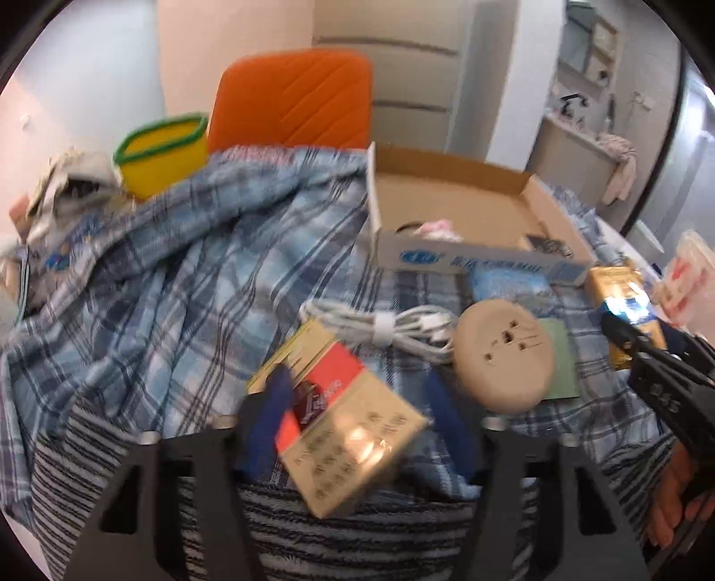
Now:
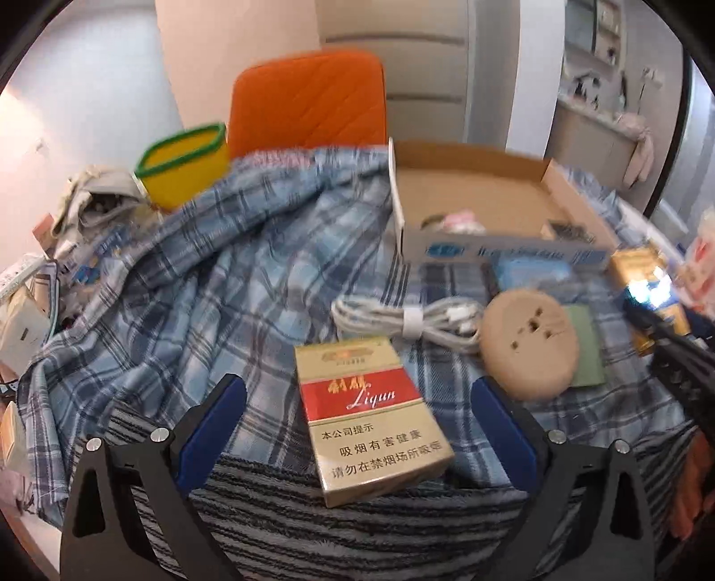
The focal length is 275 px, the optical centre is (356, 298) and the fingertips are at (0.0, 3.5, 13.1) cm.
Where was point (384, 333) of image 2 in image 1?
[353, 338]
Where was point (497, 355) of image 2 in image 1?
[470, 366]
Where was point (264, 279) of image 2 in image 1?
[232, 276]
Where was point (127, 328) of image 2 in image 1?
[91, 320]
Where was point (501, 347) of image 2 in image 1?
[474, 357]
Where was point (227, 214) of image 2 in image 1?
[200, 207]
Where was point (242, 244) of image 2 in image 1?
[213, 239]
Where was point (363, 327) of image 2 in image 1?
[331, 331]
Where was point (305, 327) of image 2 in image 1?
[272, 329]
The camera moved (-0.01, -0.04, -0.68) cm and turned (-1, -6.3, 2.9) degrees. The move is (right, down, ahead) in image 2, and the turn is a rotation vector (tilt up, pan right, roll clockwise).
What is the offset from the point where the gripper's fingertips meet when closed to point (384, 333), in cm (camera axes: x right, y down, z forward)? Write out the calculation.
Match in image 1: (353, 338)
Lens distortion: small
Without the rotation = (353, 338) rotated by (1, 6.3, -2.9) degrees = (385, 333)
Disparity in x = 385 − 384 = 1 px, too small to triangulate
Depth by eye ≈ 17.6 cm
Right of the camera = (x − centre x) × depth ÷ focal length = (384 − 356) × 17.6 ÷ 275 = 1.8 cm
Down from the camera = (y − centre y) × depth ÷ focal length = (333 − 298) × 17.6 ÷ 275 = 2.2 cm
From the fingertips = (right, down, depth) − fingertips = (1.8, 2.2, 17.6) − (0.0, 3.5, 13.1) = (1.8, -1.3, 4.5) cm
Would closing now pinch that exact spot? no
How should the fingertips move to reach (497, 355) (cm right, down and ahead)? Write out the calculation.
Match in image 1: (470, 366)
Lens distortion: too large to triangulate
Depth by eye ≈ 14.9 cm
Right of the camera ≈ 8.6 cm
Down from the camera ≈ 3.5 cm
From the fingertips = (right, down, depth) − fingertips = (8.6, 3.5, 14.9) − (0.0, 3.5, 13.1) = (8.6, 0.0, 1.8) cm
Would closing now pinch that exact spot? no
